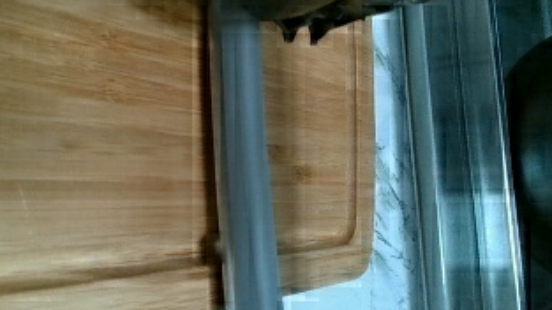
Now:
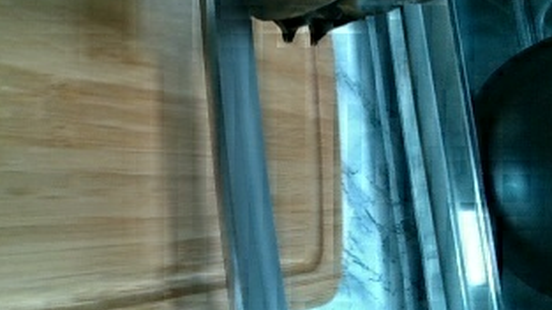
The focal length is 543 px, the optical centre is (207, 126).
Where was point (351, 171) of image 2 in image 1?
[379, 147]
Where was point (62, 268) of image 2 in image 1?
[111, 227]
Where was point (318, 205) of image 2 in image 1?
[352, 178]
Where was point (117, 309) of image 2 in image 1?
[163, 272]
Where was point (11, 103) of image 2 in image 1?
[63, 51]
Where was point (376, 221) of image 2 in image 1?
[399, 198]
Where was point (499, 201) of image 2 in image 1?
[528, 187]
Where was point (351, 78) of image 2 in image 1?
[383, 52]
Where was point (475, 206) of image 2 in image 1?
[503, 192]
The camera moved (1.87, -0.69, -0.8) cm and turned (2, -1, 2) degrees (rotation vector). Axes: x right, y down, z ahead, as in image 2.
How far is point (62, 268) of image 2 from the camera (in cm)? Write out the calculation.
Same point in image 1: (111, 227)
Lens distortion: small
Without the rotation = (111, 227) rotated by (-2, 1, -2) degrees = (124, 250)
Parallax in x = 124 - 62 = 62 px
Pixels from centre = 124 - 207 = -83 px
Depth = (focal length * move right - pixels from centre * move ahead) / parallax = (543 * 1.87 - (-83) * (-0.8)) / 62 = (1015.41 - 66.4) / 62 = 949.01 / 62 = 15.3 cm
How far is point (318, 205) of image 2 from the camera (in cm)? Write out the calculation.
Same point in image 1: (352, 178)
Lens distortion: small
Without the rotation = (352, 178) rotated by (-2, 1, -2) degrees = (365, 192)
Parallax in x = 365 - 318 = 47 px
Pixels from centre = 365 - 207 = 158 px
Depth = (focal length * move right - pixels from centre * move ahead) / parallax = (543 * 1.87 - 158 * (-0.8)) / 47 = (1015.41 - (-126.4)) / 47 = 1141.81 / 47 = 24.3 cm
